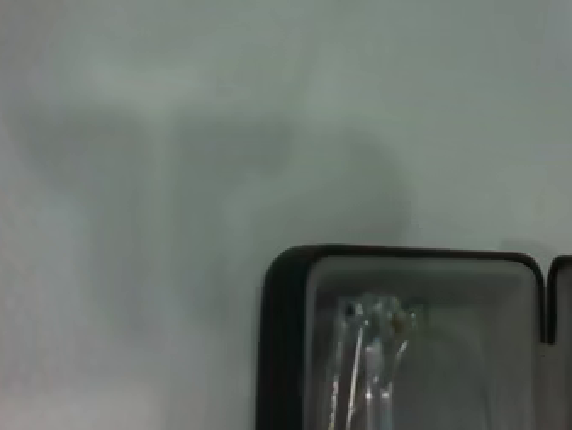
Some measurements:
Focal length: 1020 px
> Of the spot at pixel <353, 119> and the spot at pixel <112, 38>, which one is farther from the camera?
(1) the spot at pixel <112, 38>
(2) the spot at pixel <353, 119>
2
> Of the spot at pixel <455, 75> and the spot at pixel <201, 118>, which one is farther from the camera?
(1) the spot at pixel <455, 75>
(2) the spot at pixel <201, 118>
1
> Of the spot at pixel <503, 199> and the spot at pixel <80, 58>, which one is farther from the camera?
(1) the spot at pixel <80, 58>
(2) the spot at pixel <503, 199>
2
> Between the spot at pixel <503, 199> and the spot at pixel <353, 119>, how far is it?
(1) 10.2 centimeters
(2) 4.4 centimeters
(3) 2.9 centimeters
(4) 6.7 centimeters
2
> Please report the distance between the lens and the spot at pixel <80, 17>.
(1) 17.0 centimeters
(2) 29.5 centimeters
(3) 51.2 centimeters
1
